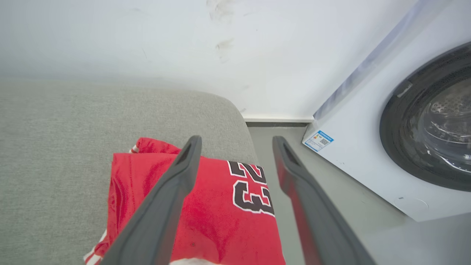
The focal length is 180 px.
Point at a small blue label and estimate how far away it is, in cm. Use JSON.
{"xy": [318, 141], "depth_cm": 80.4}
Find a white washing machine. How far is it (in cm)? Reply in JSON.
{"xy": [361, 121], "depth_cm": 65.4}
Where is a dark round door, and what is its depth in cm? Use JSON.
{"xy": [434, 117], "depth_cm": 51.4}
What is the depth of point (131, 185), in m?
0.179
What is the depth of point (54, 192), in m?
0.195
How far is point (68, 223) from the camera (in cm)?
18.4
